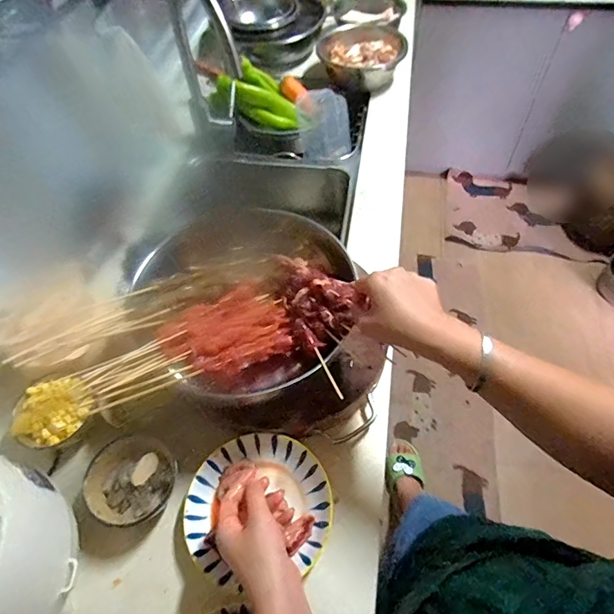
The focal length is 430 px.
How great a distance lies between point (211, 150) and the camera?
94.1 cm

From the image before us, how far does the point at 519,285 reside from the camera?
1605 mm

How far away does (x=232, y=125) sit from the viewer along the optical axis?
943 mm

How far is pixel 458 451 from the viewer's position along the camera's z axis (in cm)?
133.4

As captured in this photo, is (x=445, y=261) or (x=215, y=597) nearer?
(x=215, y=597)

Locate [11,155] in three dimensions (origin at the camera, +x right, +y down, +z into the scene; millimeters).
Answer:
(-449, -231, 659)

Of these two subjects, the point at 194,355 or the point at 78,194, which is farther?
the point at 78,194

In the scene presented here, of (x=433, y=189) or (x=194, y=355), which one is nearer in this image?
(x=194, y=355)

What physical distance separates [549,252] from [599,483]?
1540 millimetres

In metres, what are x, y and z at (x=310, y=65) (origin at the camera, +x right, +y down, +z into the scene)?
(0.010, -0.622, 1.116)

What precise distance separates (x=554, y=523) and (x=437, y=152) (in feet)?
5.36

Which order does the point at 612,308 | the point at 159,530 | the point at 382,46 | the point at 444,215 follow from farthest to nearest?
the point at 444,215 → the point at 612,308 → the point at 382,46 → the point at 159,530

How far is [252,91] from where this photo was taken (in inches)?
37.89

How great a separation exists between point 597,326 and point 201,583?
1534mm

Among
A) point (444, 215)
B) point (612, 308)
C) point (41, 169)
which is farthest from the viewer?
point (444, 215)

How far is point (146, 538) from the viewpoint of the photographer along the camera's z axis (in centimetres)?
54.4

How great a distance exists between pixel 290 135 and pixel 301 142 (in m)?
0.03

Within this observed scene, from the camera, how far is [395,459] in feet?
4.21

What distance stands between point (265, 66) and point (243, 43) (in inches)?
3.18

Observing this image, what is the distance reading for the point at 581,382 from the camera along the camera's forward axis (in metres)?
0.39

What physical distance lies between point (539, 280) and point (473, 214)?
1.405ft

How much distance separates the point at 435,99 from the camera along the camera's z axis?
1.97 m

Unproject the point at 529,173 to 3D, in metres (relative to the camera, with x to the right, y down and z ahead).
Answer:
(0.978, -0.585, 1.907)
